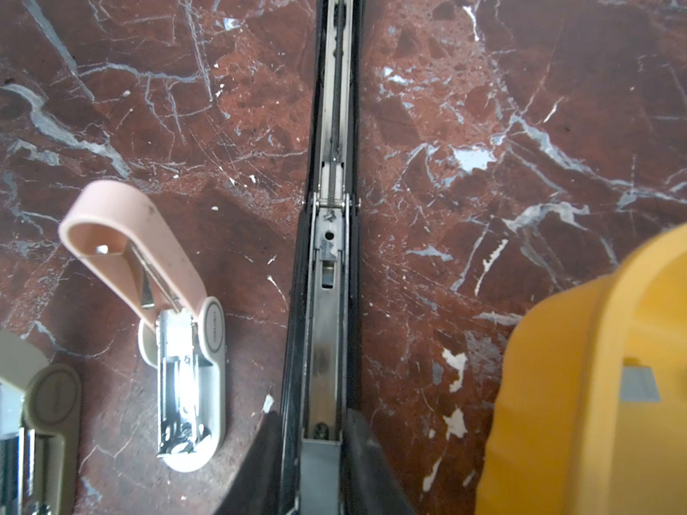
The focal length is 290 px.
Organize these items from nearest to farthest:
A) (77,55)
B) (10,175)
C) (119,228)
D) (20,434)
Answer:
(119,228) < (20,434) < (10,175) < (77,55)

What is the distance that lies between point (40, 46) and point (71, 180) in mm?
106

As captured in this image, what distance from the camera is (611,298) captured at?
8.3cm

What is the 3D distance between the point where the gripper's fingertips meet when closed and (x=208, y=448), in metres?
0.06

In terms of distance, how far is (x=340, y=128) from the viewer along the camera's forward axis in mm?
138

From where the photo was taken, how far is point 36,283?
0.14 m

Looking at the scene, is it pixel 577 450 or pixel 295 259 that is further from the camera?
pixel 295 259

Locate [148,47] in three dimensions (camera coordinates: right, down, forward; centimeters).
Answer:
(-12.8, -12.9, 17.7)

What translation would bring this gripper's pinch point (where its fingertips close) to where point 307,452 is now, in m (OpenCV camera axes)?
(0.000, 0.006, -0.003)

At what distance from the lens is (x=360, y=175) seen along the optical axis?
16.1 centimetres

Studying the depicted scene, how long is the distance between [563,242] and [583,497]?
0.12m

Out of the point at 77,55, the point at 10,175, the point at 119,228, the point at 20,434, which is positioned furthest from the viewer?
the point at 77,55

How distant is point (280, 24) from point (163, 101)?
8.9cm

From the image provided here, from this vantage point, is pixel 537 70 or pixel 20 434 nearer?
pixel 20 434

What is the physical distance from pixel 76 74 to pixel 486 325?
27.9cm

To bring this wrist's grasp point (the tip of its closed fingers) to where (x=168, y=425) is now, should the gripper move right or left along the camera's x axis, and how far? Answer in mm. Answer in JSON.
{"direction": "left", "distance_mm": 60}

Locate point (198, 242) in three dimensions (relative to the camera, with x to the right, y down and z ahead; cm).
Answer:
(-7.8, -0.7, 14.6)

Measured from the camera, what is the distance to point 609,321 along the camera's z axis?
8.2 cm

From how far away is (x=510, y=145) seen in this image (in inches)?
6.70

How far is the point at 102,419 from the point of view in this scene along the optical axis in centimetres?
12.2

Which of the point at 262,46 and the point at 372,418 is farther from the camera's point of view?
the point at 262,46

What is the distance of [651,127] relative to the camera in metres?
0.18

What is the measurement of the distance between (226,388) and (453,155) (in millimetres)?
162

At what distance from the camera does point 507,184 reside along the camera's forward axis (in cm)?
16.4

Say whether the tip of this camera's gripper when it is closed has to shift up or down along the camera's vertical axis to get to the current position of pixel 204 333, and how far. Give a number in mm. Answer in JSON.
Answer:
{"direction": "up", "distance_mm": 22}

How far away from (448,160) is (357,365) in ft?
0.38

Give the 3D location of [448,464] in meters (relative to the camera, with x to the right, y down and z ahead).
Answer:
(0.043, 0.082, 0.128)
